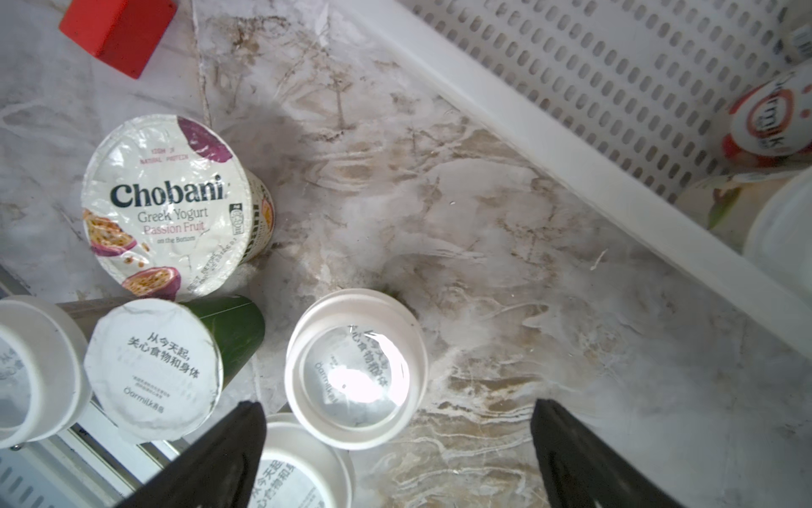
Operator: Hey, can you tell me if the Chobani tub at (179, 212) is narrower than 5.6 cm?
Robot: No.
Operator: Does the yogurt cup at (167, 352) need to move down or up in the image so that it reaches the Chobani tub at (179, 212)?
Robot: Up.
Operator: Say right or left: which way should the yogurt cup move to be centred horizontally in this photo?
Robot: Right.
